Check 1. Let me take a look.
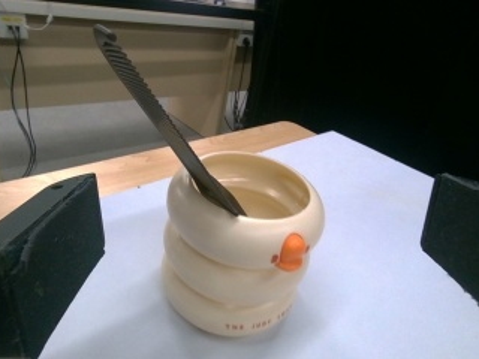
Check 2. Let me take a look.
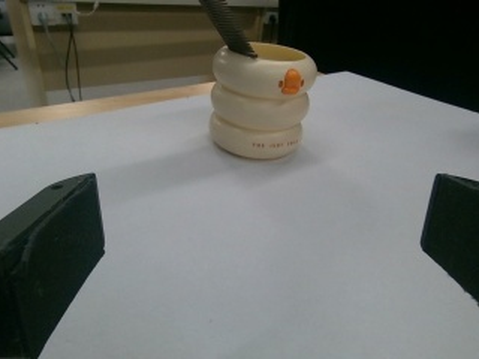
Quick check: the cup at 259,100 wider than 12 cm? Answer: no
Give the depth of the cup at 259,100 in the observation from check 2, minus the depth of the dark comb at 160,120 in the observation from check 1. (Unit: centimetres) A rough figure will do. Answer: 15
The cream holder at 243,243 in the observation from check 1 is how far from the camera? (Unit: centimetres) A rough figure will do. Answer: 18
